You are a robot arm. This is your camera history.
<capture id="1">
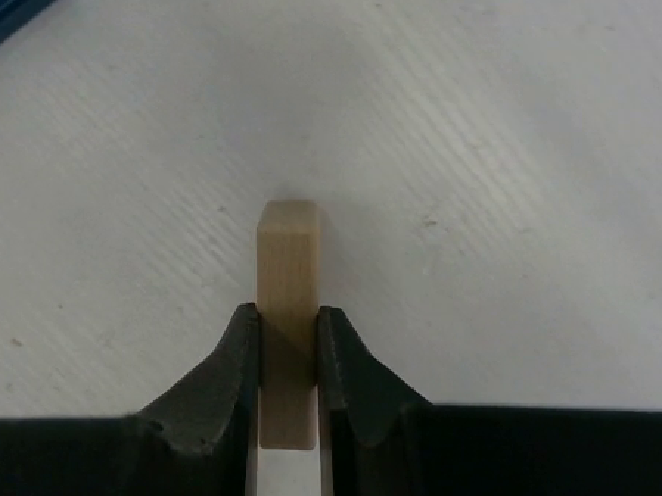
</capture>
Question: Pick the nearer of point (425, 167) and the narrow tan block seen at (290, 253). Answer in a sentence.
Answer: That's the narrow tan block seen at (290, 253).

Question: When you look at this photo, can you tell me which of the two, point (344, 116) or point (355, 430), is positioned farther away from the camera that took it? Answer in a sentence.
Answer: I'd go with point (344, 116).

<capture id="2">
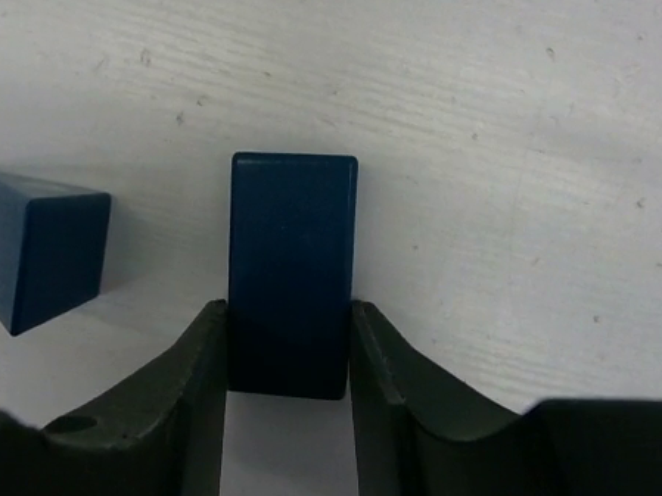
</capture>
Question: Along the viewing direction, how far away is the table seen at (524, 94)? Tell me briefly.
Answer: Roughly 0.138 m.

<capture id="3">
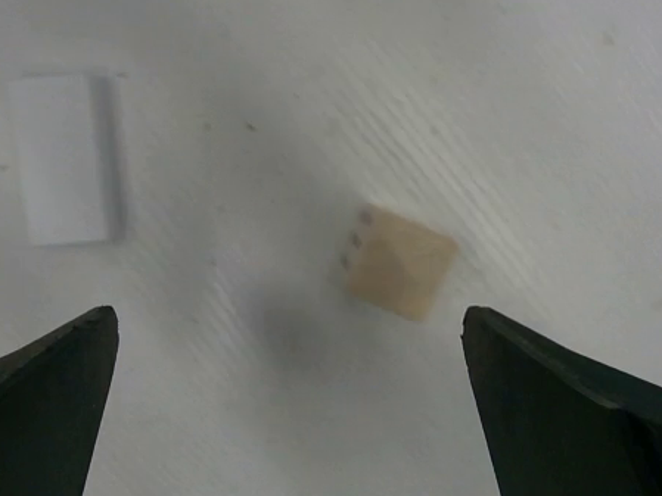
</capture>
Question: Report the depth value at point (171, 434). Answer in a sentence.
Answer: Its depth is about 0.222 m.

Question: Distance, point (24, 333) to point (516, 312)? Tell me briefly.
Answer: ~0.185 m

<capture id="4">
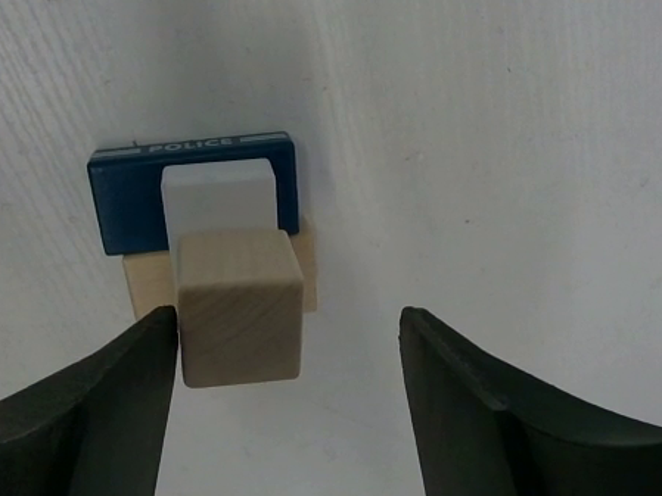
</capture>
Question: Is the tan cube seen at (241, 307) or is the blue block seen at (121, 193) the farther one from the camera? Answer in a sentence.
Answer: That would be the blue block.

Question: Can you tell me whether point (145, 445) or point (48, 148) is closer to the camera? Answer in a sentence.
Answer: I'd say point (145, 445).

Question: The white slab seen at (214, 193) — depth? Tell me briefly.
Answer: About 0.152 m from the camera.

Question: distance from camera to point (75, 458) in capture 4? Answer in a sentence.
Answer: The camera is 0.075 m from point (75, 458) in capture 4.

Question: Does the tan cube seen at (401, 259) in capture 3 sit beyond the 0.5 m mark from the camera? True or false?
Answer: False

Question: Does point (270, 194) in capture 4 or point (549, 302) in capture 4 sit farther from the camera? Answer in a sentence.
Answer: I think point (549, 302) in capture 4.

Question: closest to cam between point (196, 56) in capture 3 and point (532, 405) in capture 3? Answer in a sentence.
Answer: The closer one is point (532, 405) in capture 3.

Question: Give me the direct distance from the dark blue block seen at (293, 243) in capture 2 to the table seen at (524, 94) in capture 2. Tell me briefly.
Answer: About 0.064 m apart.

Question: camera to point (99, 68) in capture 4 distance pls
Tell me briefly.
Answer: Somewhere near 0.157 m.

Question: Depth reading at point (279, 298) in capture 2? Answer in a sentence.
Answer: It's 0.140 m away.

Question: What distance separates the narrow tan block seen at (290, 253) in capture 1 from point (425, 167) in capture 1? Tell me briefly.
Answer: Approximately 0.049 m.

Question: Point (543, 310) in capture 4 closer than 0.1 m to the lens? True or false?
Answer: False

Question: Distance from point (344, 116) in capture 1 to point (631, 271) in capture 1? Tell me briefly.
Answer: Roughly 0.092 m.

